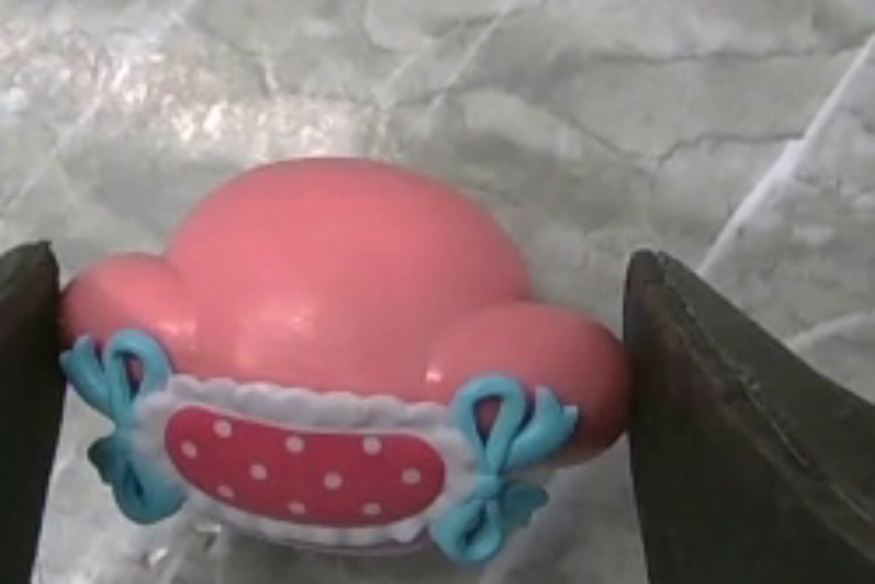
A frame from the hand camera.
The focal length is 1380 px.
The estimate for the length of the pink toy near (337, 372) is 5.5 cm.
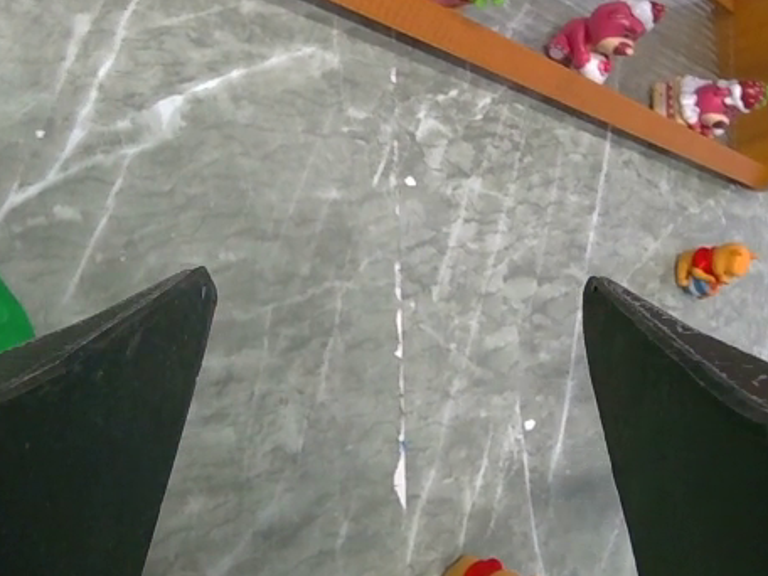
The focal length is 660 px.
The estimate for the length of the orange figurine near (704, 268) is 5.4 cm.
